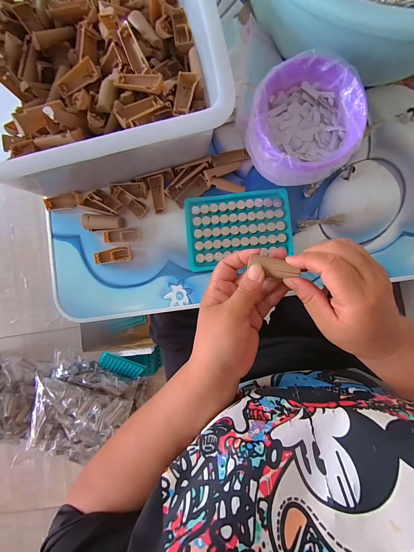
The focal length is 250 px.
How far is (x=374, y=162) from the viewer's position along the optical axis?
1.075 ft

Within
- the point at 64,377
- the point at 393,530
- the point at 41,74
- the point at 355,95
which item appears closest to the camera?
the point at 393,530

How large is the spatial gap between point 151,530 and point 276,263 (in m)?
0.22

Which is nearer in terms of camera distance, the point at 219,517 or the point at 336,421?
the point at 219,517

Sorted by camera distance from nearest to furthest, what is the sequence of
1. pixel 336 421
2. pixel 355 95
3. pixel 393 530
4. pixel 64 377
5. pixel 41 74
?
pixel 393 530
pixel 336 421
pixel 355 95
pixel 41 74
pixel 64 377

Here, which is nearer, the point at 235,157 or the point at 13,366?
the point at 235,157

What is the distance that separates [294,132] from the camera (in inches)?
10.99

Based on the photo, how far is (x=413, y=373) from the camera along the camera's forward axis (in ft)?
0.74

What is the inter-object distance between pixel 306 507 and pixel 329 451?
40 millimetres

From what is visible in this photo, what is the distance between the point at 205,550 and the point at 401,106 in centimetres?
49.8

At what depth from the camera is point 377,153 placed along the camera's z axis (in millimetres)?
328

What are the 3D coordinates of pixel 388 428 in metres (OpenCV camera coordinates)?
(0.134, 0.112, 0.182)

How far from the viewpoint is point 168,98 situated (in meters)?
0.27

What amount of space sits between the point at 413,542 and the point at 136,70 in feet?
1.48

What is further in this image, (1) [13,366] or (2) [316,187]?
(1) [13,366]

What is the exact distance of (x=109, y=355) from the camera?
0.72 metres

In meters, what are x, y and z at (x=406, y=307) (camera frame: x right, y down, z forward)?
(0.445, 0.071, 0.553)

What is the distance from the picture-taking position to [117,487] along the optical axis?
0.745ft

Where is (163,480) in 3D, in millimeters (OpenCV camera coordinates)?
(-32, 151, 183)

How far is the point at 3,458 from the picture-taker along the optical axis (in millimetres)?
831

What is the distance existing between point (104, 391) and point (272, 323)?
0.52 meters

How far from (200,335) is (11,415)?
30.92 inches

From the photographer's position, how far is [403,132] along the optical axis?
0.33 m
